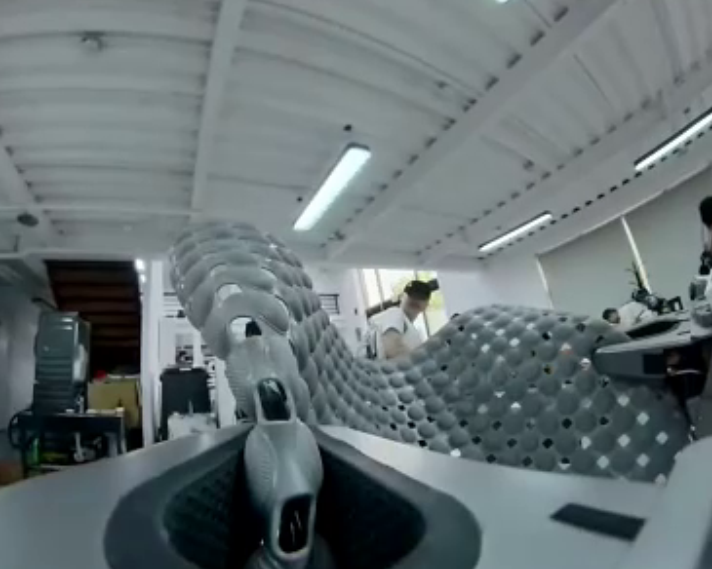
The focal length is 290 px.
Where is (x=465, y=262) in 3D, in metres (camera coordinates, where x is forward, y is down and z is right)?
(5.388, -0.395, 1.972)

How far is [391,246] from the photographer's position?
4.461 m

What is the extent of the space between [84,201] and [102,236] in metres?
0.553

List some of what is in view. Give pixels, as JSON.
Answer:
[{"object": "mat", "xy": [510, 380]}]

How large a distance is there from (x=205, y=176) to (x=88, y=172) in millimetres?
1026

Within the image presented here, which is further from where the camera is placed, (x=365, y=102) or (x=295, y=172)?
(x=295, y=172)

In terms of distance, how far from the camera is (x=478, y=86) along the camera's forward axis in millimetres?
1869

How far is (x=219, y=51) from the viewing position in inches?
44.43

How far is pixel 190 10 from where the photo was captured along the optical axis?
95.3cm

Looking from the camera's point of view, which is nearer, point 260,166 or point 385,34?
point 385,34

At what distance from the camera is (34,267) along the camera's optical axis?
7.022 feet

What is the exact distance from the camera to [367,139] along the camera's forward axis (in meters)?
2.212

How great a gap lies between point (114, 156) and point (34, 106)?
27.44 inches

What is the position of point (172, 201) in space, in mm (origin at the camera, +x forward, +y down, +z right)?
(2344, -796, -1681)

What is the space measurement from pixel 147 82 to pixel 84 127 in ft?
2.007

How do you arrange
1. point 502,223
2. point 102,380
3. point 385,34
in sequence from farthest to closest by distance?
point 502,223 > point 102,380 > point 385,34

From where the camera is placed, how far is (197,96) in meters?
1.445

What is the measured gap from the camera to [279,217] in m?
3.084
